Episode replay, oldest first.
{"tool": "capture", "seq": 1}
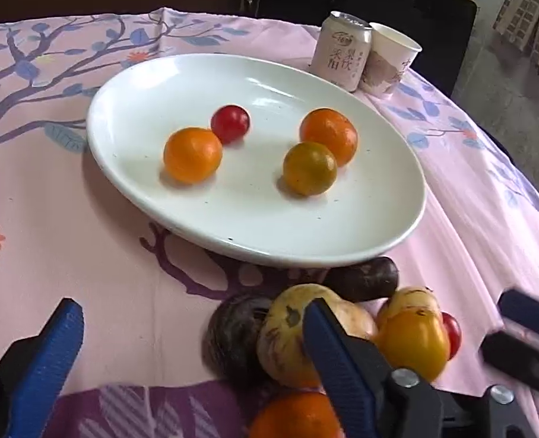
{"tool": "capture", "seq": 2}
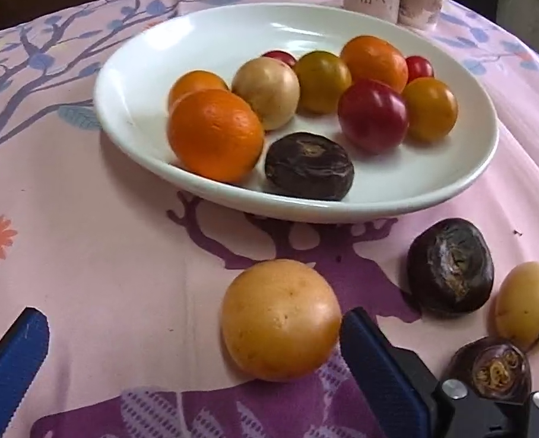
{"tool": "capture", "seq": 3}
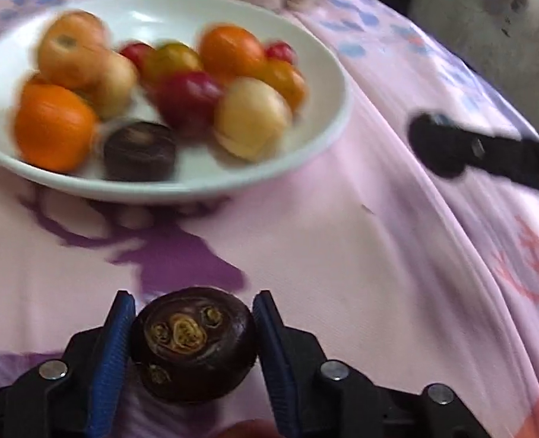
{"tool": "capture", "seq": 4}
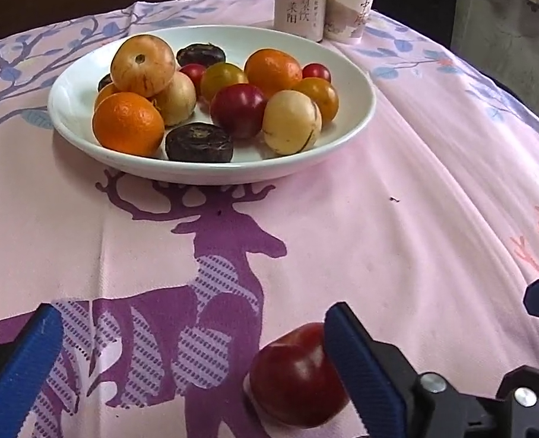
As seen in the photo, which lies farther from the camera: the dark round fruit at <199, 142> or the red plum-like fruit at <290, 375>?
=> The dark round fruit is further.
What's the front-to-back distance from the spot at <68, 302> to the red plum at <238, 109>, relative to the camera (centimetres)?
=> Depth difference is 6.8 cm.
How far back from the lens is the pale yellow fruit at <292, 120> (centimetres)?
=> About 21.4 cm from the camera.
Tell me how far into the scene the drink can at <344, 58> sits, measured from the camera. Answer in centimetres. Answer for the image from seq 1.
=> The depth is 39.6 cm.
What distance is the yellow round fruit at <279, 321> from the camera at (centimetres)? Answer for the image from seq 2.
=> 11.0 cm.
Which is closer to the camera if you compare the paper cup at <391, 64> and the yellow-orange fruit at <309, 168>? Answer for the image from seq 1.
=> The closer one is the yellow-orange fruit.
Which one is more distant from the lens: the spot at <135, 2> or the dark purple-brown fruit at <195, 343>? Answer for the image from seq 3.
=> The spot at <135, 2> is further.
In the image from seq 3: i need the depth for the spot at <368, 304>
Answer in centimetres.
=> 17.2 cm, roughly.
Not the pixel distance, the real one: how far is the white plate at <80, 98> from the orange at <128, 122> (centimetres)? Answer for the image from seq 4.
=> ~10.5 cm
